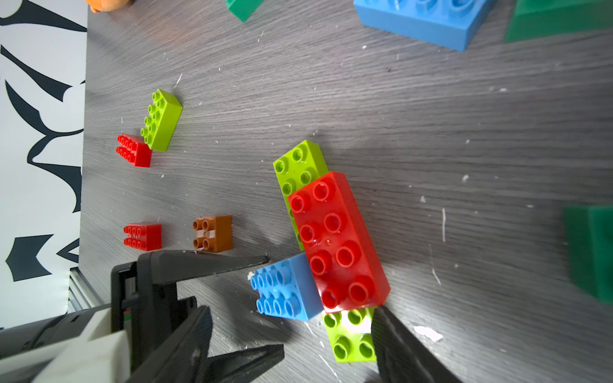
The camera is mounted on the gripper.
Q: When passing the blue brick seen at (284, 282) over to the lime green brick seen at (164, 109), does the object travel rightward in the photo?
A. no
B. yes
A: A. no
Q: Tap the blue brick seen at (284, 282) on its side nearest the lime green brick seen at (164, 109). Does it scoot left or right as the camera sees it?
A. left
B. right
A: B. right
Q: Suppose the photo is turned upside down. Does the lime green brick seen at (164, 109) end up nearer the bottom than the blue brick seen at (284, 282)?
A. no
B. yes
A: B. yes
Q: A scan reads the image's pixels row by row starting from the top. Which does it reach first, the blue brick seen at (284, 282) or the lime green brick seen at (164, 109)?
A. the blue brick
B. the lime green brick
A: B. the lime green brick
